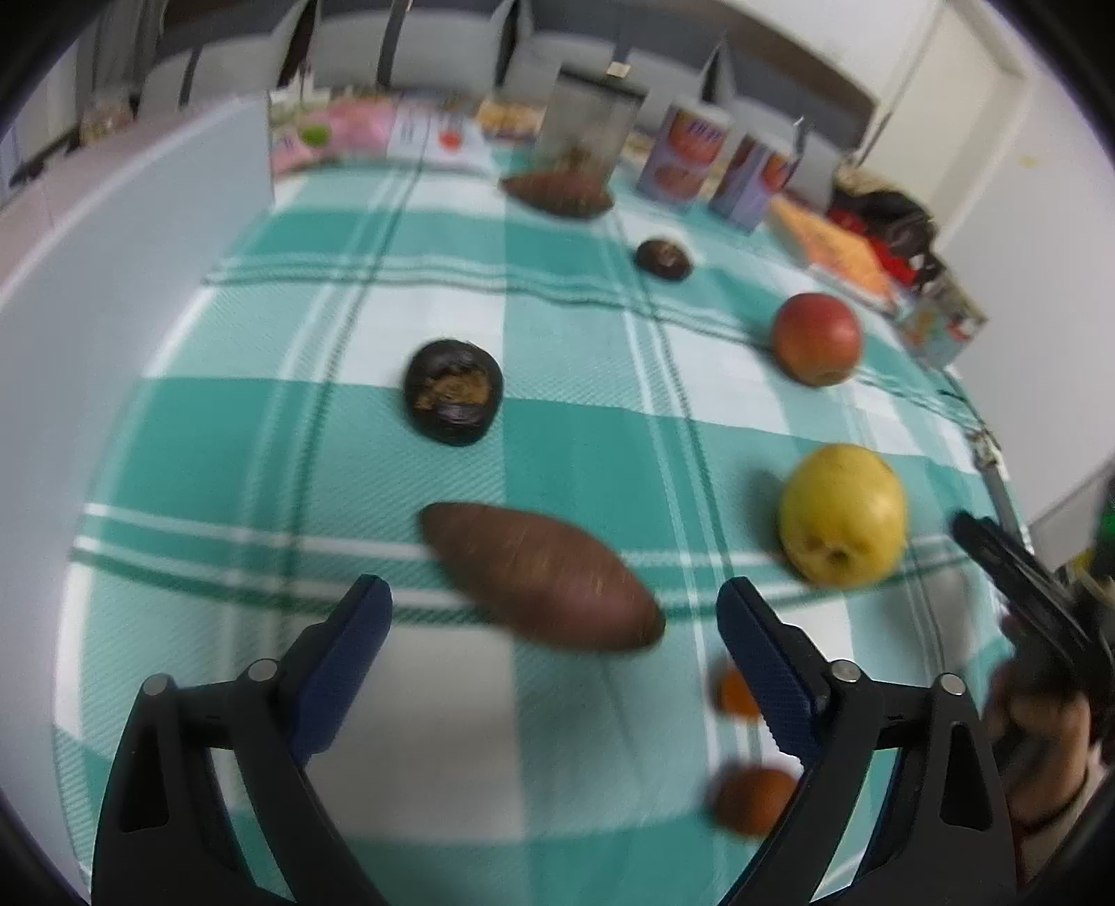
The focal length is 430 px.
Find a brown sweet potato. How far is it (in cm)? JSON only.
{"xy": [543, 580], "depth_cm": 11.6}
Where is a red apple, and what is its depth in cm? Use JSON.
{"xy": [817, 337], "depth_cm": 22.7}
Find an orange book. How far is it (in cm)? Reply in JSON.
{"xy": [837, 250], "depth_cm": 43.5}
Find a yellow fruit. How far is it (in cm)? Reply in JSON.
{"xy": [842, 514], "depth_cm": 14.4}
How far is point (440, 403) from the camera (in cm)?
15.7
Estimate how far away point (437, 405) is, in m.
0.157
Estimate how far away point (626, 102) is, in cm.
27.9
